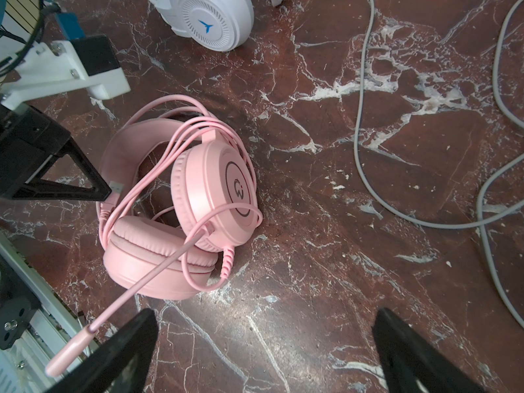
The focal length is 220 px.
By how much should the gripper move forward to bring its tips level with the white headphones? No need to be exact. 25cm
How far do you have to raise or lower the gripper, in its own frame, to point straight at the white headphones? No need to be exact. 14cm up
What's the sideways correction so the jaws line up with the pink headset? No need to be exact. 3cm left
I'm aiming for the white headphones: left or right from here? Left
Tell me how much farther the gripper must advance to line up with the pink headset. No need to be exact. 9cm
